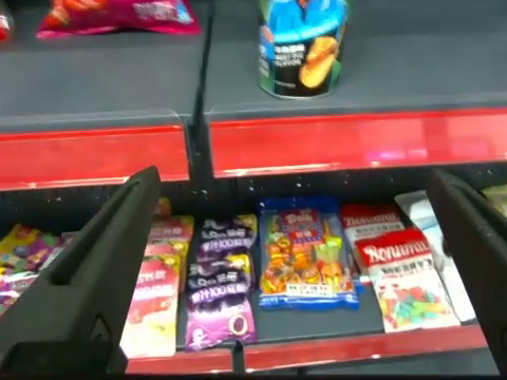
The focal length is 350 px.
<question>Let's figure out how wide the blue pack at pixel (306,280) is.
1: 105 mm 2: 150 mm</question>
<answer>2</answer>
